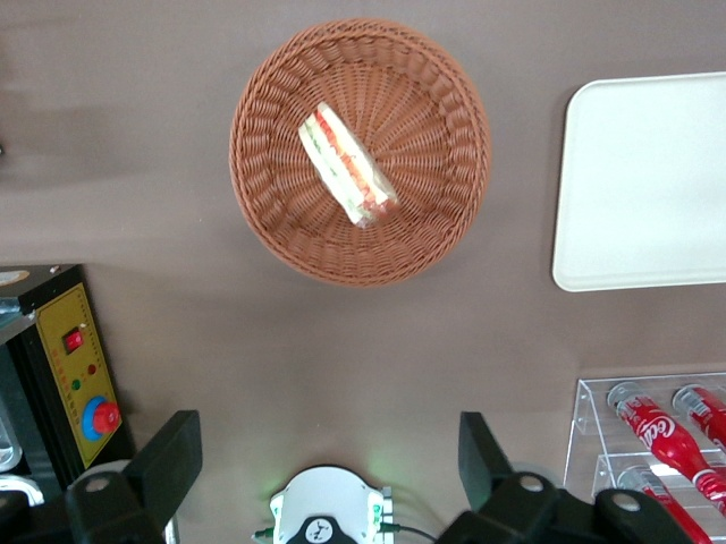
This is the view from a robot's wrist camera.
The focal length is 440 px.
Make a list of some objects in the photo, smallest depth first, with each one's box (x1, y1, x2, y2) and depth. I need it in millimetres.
1. wrapped sandwich: [298, 102, 398, 228], 441 mm
2. brown wicker basket: [230, 18, 490, 287], 517 mm
3. black and yellow machine: [0, 265, 136, 500], 536 mm
4. red soda bottle: [607, 382, 726, 516], 550 mm
5. white rectangular tray: [552, 73, 726, 291], 564 mm
6. clear plastic bin: [564, 373, 726, 542], 706 mm

